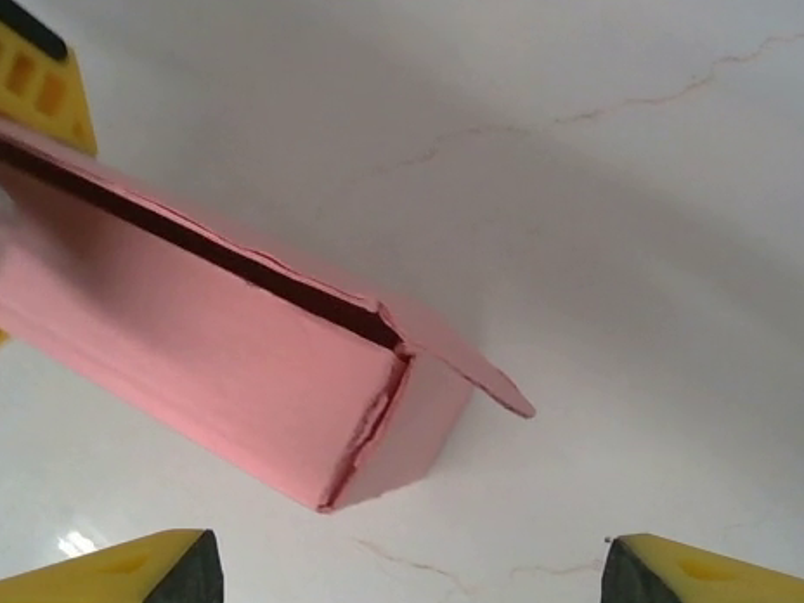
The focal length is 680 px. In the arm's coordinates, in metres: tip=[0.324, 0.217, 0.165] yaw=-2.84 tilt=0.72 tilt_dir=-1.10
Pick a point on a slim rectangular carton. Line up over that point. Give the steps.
Slim rectangular carton: pixel (217, 337)
Going straight down, the gripper lands at: (473, 518)
Error right in the image ≈ -0.050 m
Error up in the image ≈ 0.043 m
Image right, in the arm's axes = (cos(yaw), sin(yaw)) = (cos(-2.84), sin(-2.84)) = (-0.955, -0.297)
Image up, in the arm's axes = (-sin(yaw), cos(yaw)) = (0.297, -0.955)
Move = error right × image right + error up × image up = -0.050 × (-0.955, -0.297) + 0.043 × (0.297, -0.955) = (0.061, -0.026) m
Goal = tip + move = (0.324, 0.217) + (0.061, -0.026) = (0.385, 0.191) m
Distance to move = √(0.061² + (-0.026)²) = 0.066 m
Lined up before the move (within 0.02 m)? 0.066 ≥ 0.02, so no
